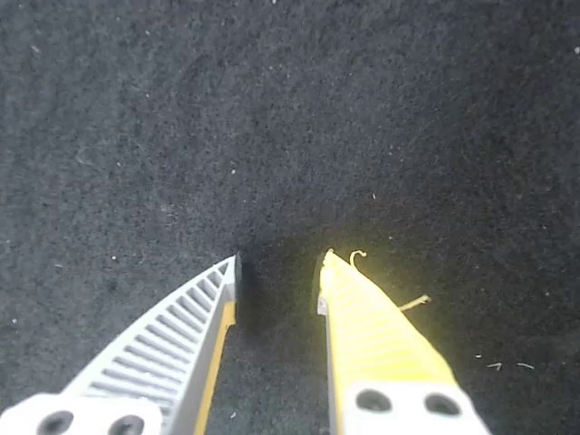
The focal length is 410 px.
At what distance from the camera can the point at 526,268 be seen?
0.120 metres

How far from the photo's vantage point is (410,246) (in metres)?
0.118

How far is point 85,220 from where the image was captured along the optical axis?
0.120 meters

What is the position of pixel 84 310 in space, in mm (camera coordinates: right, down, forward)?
(-58, 29, 123)

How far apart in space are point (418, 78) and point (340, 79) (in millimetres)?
21

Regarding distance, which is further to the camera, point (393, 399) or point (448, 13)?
point (448, 13)

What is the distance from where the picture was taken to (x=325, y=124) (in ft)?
0.374

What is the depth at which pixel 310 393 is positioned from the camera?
12.5 centimetres

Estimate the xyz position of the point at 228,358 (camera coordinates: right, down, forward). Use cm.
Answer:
(-1.5, 4.4, 12.4)

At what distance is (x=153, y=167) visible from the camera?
4.59 inches

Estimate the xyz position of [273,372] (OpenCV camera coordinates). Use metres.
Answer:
(-0.002, 0.048, 0.125)

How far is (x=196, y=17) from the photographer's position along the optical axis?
111 millimetres

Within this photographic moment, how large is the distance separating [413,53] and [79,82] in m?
0.092

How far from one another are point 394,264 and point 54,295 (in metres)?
0.101

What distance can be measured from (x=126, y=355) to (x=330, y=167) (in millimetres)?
69

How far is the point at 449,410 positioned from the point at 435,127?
0.073m

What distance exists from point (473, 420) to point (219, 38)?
0.338ft

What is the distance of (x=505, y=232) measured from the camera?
118 millimetres

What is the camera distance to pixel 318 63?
0.368 ft

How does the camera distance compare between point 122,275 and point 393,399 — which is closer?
point 393,399
